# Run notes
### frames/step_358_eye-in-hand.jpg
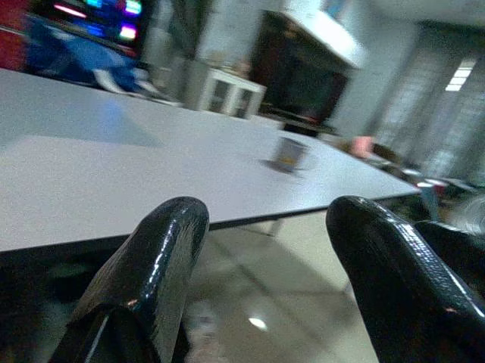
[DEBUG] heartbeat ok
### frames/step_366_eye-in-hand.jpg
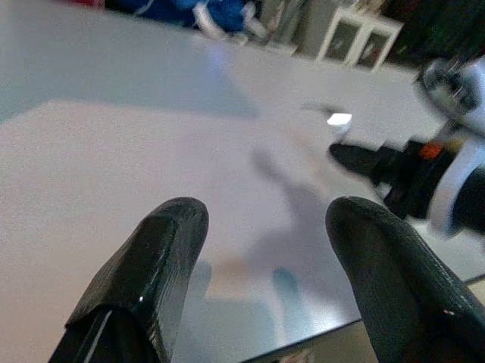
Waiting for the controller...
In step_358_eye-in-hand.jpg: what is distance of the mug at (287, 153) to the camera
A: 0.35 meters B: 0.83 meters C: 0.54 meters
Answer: B: 0.83 meters
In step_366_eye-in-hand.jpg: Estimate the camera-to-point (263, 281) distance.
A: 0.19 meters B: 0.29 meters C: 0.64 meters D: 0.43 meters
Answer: A: 0.19 meters
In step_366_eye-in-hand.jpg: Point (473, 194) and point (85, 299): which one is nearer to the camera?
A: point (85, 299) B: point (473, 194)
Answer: A: point (85, 299)
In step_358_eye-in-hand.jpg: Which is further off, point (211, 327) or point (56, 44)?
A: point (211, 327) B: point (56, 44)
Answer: A: point (211, 327)
